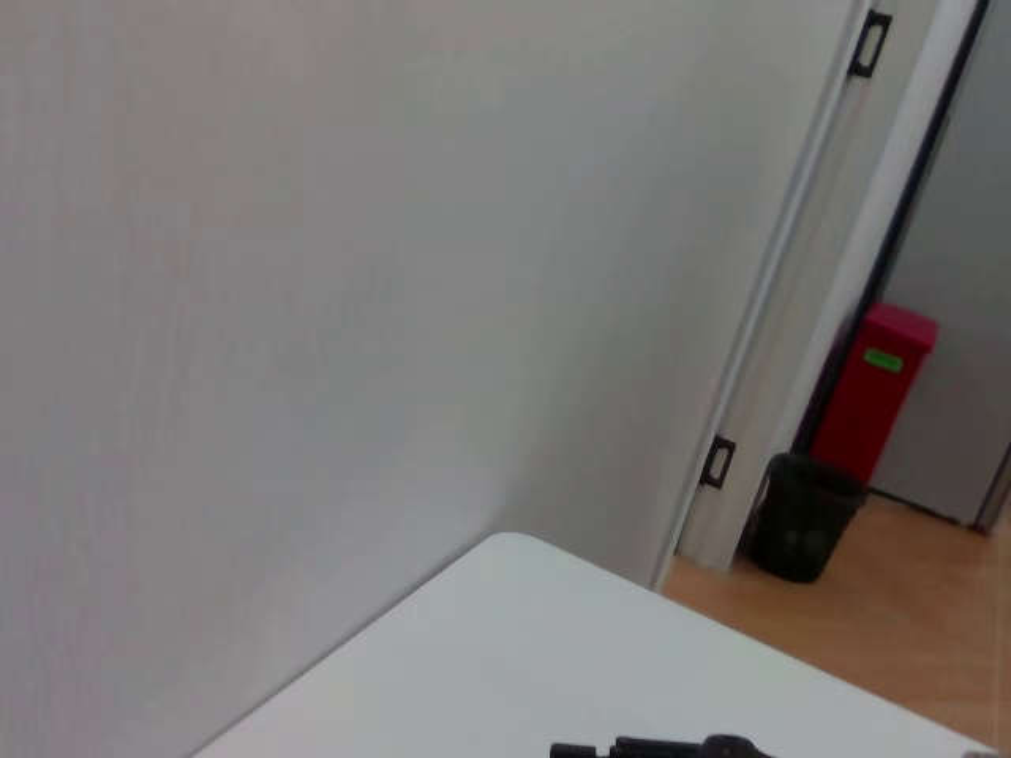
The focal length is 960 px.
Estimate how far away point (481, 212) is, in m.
0.509
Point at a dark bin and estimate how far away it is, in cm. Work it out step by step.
Pixel: (812, 501)
Edges: (780, 575), (826, 462)
Apparent size = sqrt((826 - 780)^2 + (575 - 462)^2) = 122 px
Physical size ≈ 31.6 cm
Distance from the camera = focal length * physical size / apparent size = 960 * 31.6 / 122 = 248.7 cm
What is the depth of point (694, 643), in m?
0.618
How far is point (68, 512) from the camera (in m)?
0.326
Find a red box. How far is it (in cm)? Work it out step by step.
Pixel: (893, 343)
Edges: (841, 374), (901, 403)
Apparent size = sqrt((901 - 841)^2 + (403 - 374)^2) = 67 px
Physical size ≈ 17.5 cm
Distance from the camera = focal length * physical size / apparent size = 960 * 17.5 / 67 = 250.7 cm
